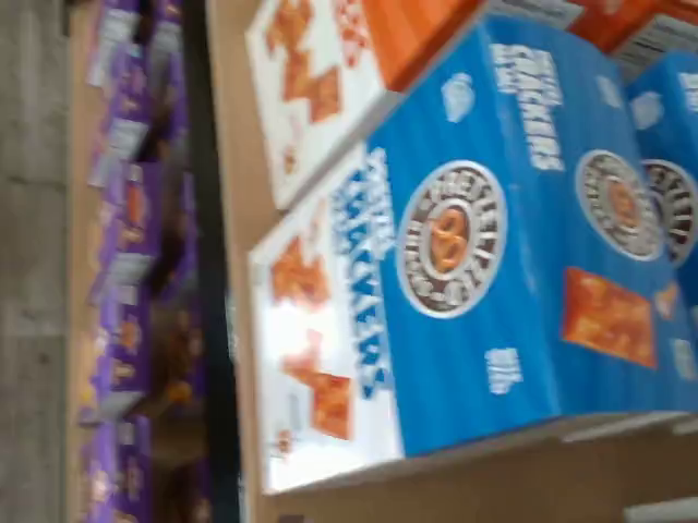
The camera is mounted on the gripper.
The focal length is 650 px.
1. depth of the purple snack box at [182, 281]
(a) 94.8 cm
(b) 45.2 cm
a
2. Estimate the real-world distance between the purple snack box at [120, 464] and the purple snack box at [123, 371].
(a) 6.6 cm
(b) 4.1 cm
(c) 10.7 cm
c
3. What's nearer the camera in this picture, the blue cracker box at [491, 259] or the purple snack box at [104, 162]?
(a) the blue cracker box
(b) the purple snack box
a
